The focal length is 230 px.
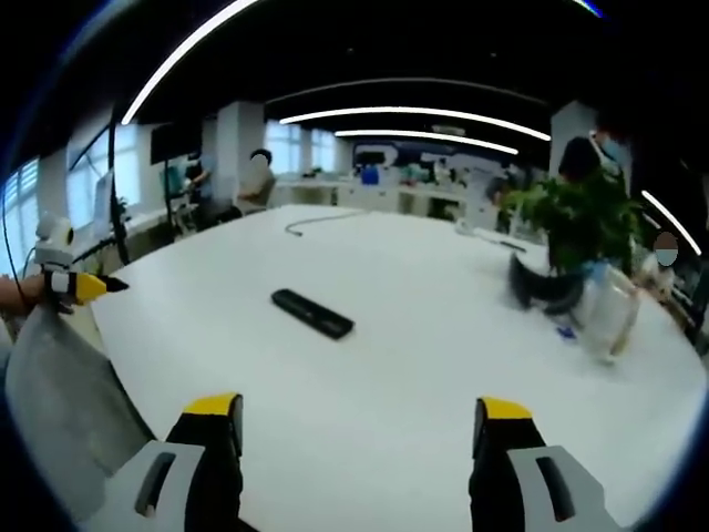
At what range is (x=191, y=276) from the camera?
0.447 meters

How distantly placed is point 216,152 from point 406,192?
2.851 metres

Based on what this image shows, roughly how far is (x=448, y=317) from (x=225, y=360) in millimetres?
325

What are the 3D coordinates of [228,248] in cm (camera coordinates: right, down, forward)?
(-36.3, -10.2, 60.4)

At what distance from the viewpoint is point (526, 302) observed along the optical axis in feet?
1.204

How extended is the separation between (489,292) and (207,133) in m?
4.026

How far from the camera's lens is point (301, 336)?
0.303 m

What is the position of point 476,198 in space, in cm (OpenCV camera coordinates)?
(135.2, -94.7, 223.5)

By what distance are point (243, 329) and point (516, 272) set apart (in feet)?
1.598

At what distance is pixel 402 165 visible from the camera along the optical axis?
4.929 m

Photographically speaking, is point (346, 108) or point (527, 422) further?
point (346, 108)

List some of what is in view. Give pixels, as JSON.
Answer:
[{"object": "clear container", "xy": [604, 316]}]

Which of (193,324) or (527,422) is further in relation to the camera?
(193,324)

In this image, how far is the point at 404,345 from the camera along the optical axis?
29.3cm

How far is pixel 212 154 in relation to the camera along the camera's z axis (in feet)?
8.849

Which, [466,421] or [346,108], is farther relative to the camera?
[346,108]

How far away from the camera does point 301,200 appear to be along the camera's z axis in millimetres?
3242

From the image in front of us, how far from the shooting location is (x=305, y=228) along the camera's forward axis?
0.786 metres
